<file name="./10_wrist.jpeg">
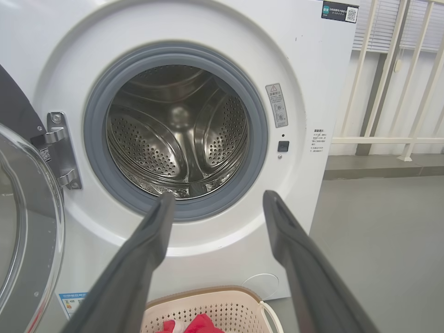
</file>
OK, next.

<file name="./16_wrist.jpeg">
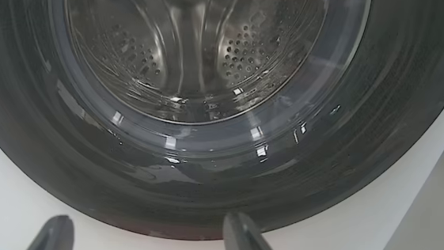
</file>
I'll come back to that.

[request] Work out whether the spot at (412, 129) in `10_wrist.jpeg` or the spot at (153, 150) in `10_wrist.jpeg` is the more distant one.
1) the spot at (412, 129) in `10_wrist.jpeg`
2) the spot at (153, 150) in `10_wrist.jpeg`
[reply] 1)
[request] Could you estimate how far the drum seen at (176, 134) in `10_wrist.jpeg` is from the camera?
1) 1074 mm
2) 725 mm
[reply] 2)
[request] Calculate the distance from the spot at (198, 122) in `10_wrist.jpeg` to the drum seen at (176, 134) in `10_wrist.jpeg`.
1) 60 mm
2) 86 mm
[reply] 2)
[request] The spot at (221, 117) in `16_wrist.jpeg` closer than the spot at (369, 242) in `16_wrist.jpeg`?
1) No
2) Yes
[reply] 2)
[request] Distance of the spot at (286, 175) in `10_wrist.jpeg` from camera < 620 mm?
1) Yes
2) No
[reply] 1)
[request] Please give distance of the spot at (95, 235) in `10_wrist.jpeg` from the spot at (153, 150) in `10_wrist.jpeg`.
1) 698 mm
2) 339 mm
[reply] 2)
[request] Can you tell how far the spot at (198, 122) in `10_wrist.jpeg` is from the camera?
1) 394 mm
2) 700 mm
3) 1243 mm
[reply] 2)
